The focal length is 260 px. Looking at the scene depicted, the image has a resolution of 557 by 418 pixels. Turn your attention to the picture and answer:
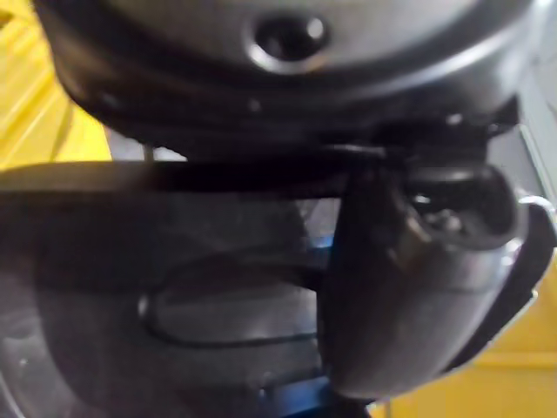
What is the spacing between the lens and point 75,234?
8.4 centimetres

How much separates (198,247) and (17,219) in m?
0.053

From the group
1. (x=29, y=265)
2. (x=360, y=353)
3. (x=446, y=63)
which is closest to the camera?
(x=446, y=63)

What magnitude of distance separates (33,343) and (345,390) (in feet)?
0.391

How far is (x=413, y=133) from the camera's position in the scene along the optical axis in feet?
0.179

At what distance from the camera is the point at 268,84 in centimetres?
5.0

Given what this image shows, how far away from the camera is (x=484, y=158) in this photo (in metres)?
0.053

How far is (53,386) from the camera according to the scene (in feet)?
0.339

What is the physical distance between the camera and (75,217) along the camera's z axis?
76 mm

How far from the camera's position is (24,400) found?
0.099 meters

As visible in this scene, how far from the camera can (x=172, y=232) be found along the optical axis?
77 mm

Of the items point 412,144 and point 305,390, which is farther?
point 305,390

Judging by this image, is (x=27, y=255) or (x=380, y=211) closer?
(x=380, y=211)

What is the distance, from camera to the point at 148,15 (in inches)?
1.72

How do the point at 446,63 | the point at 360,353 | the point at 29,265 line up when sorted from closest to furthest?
the point at 446,63 < the point at 360,353 < the point at 29,265

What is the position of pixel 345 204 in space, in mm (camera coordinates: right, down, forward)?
(13, -5, 61)

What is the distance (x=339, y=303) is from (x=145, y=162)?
0.222 feet

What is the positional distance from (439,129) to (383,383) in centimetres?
6.7

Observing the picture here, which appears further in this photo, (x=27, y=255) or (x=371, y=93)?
(x=27, y=255)

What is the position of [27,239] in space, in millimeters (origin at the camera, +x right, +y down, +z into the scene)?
(-86, 5, 84)

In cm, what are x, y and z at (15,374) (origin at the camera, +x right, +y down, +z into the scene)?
(-10.7, 5.8, 9.7)
